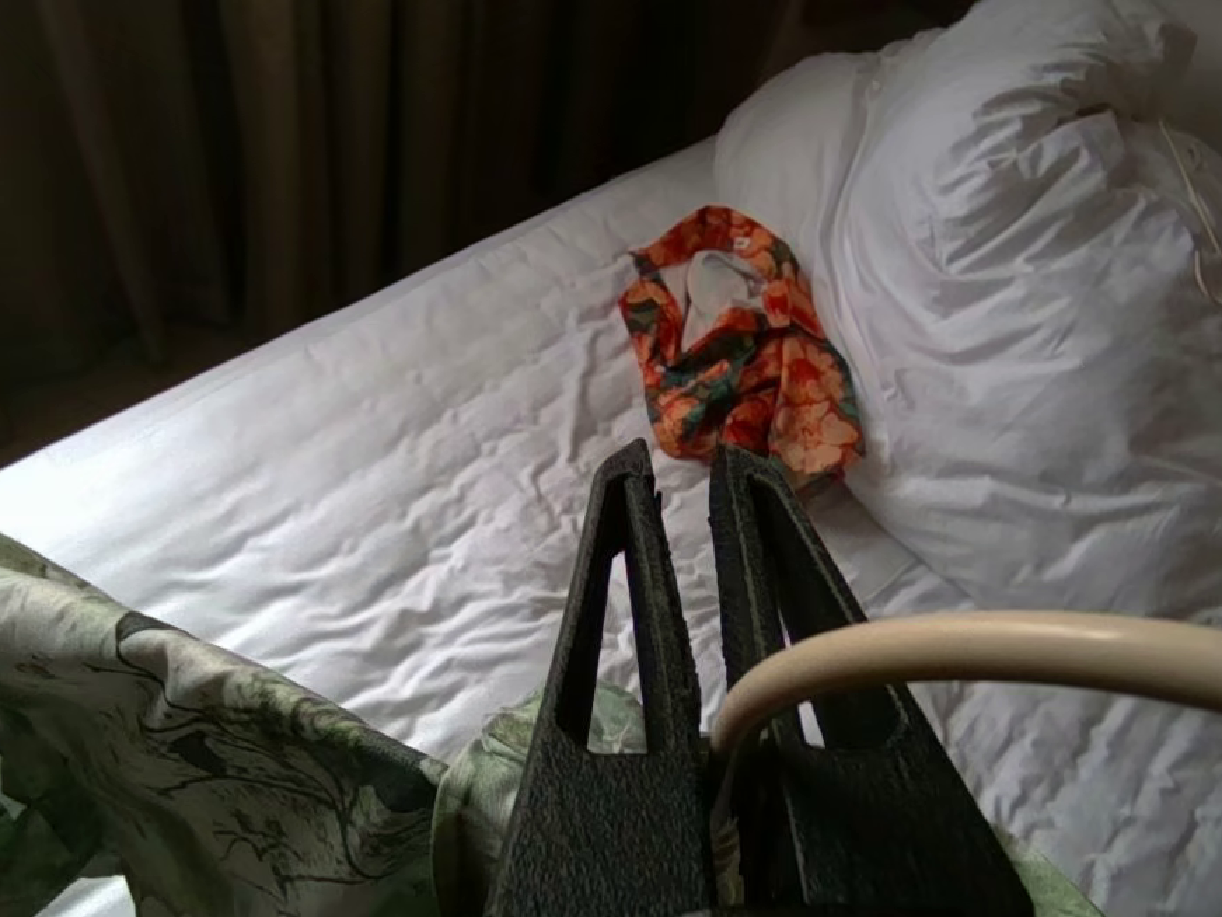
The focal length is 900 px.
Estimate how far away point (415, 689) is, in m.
0.837
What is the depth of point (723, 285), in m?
1.148
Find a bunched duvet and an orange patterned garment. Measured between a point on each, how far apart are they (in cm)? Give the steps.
Bunched duvet: pixel (1090, 338), depth ≈ 90.9 cm
Orange patterned garment: pixel (742, 345), depth ≈ 104.1 cm
Gap in the image plane ≈ 33.7 cm
Depth gap = 104.1 − 90.9 = 13.2 cm
Straight-line distance = √(gap in the image plane² + depth gap²) = √(33.7² + 13.2²) = 36.2 cm
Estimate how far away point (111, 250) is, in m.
1.777
